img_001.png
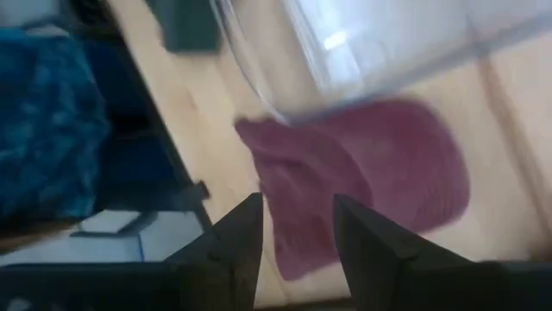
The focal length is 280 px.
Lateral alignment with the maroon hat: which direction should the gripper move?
right
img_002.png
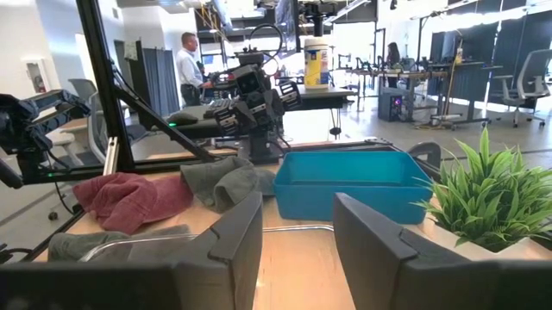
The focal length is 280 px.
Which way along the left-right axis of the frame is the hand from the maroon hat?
right
